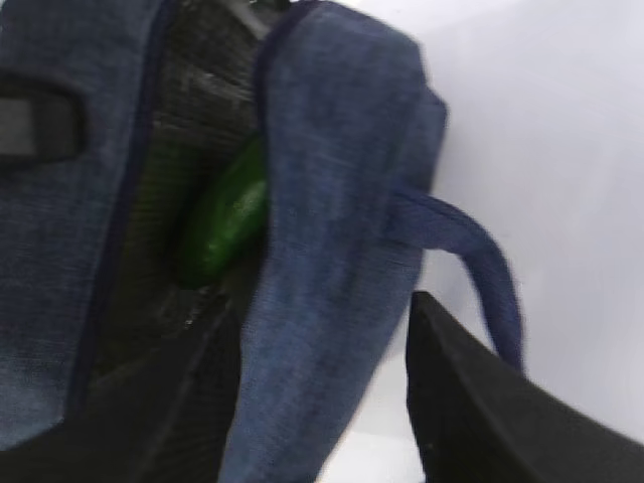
Seen from the camera, which is farther off, pixel (85, 453) or pixel (115, 160)? Answer in JSON. -> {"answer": "pixel (115, 160)"}
Distance of pixel (11, 202) from the lens? (Unit: millimeters) Answer in JSON. -> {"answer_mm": 171}
I want to know how far pixel (525, 59) is from the camera. (Unit: millimeters) Answer in JSON. -> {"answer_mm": 295}
Out of pixel (628, 91) and pixel (417, 21), which is closer in? Answer in JSON. -> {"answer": "pixel (628, 91)"}
Depth reading at pixel (490, 146)? (Unit: millimeters) Answer in JSON. -> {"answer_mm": 297}
how far between pixel (85, 453) and pixel (417, 21)
(Unit: millimeters) Answer in JSON. -> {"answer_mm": 335}
